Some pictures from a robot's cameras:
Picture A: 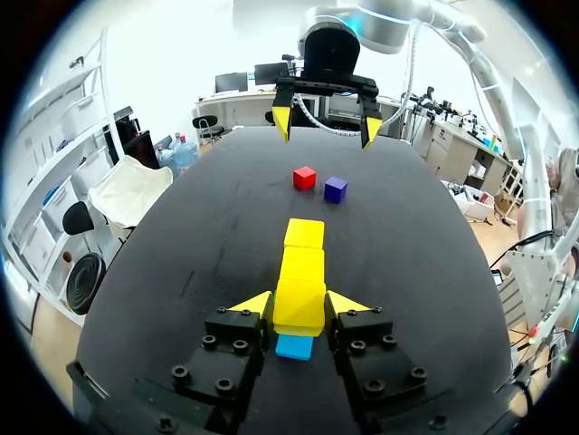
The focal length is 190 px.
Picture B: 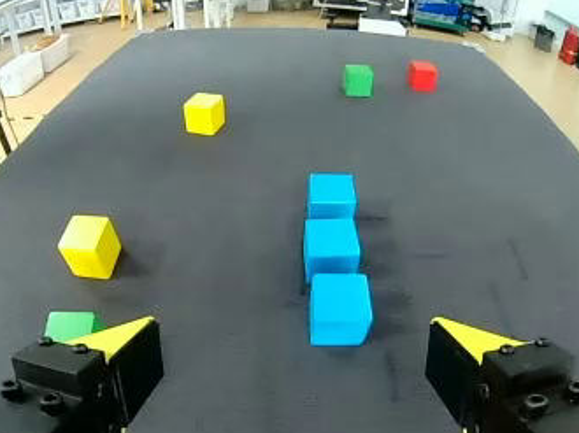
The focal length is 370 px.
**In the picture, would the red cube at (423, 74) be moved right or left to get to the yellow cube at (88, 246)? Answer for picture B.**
Left.

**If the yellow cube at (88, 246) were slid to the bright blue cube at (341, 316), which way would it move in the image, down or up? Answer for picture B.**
Down.

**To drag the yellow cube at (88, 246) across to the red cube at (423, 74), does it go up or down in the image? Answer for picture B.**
Up.

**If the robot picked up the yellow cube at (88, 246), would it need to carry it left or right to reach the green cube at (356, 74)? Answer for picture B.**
Right.

